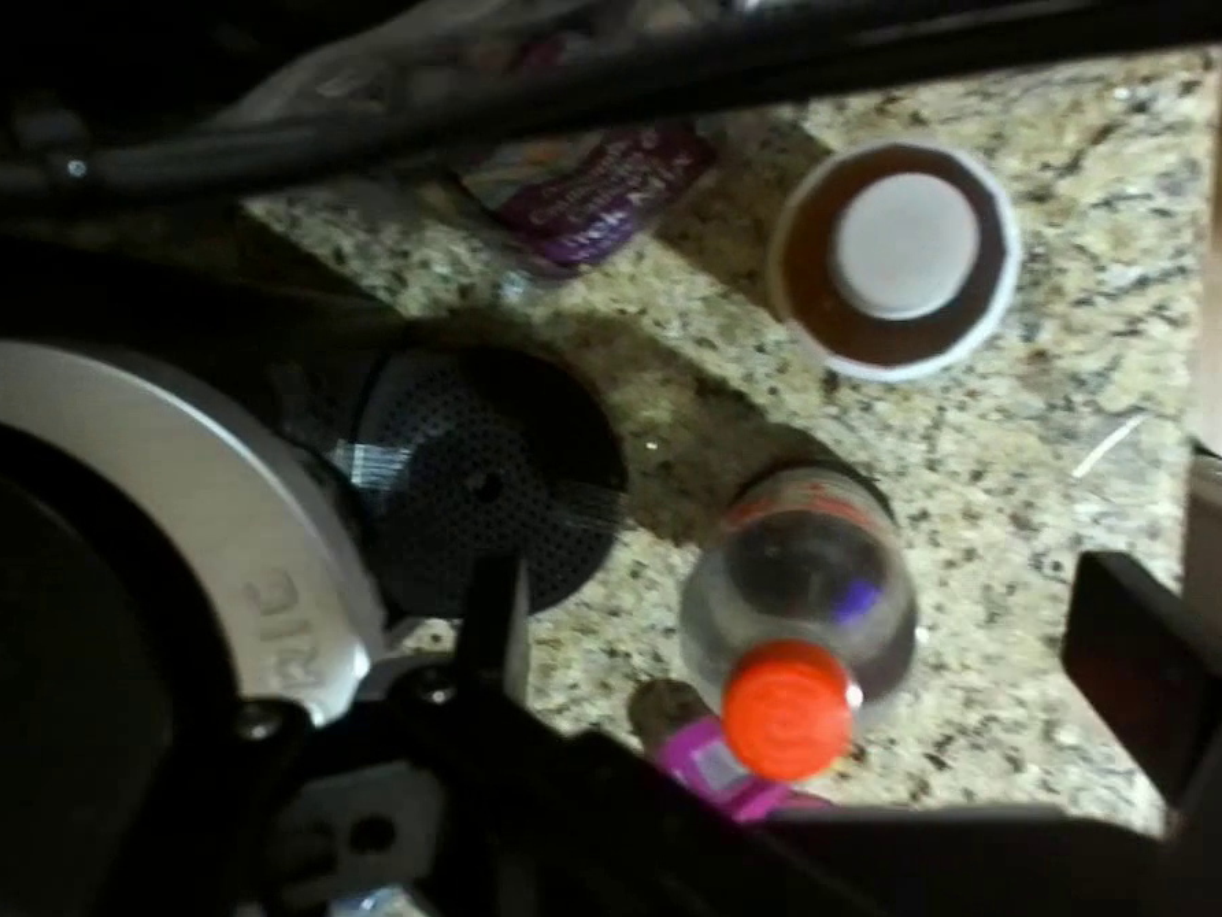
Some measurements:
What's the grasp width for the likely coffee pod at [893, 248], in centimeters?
Approximately 6.5 centimeters.
